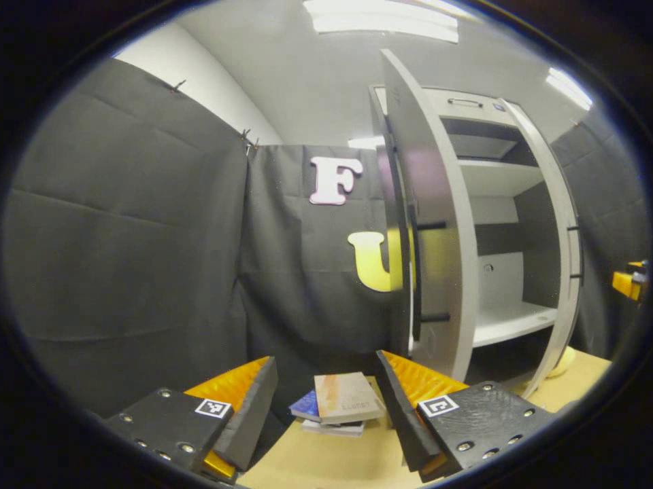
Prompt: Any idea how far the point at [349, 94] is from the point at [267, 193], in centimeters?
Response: 212.1 centimeters

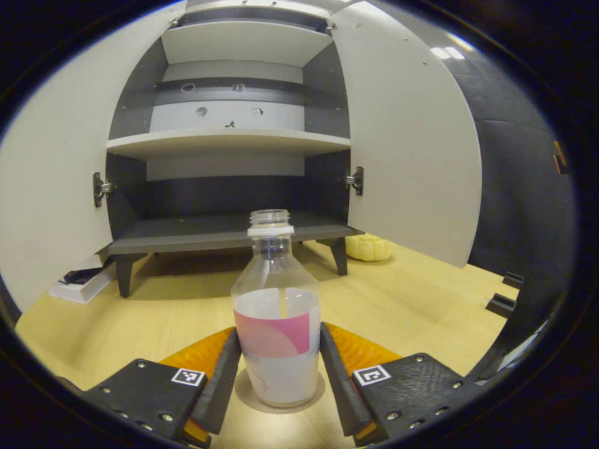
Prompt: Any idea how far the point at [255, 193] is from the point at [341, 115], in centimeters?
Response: 35.1 centimeters

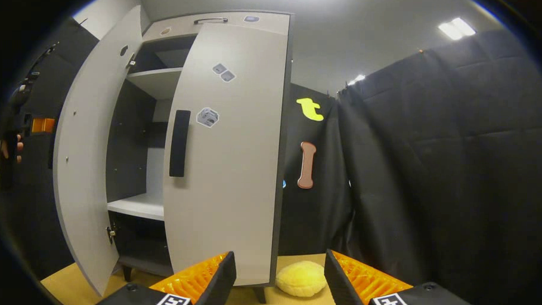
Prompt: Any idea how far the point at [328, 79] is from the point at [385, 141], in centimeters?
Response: 89.2 centimeters

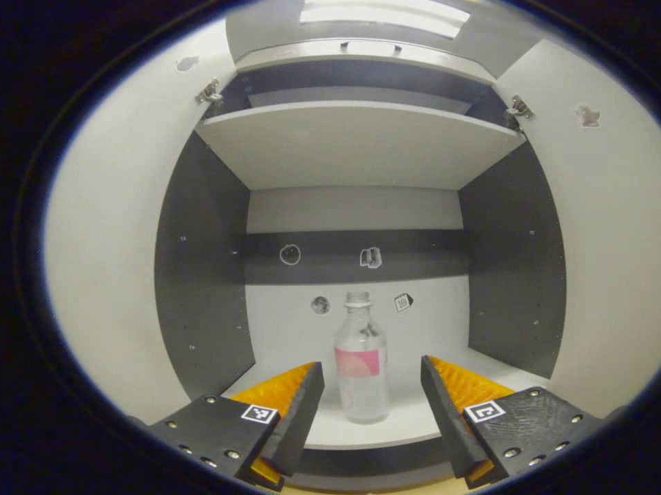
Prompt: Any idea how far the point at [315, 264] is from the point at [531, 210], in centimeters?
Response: 41.4 centimeters

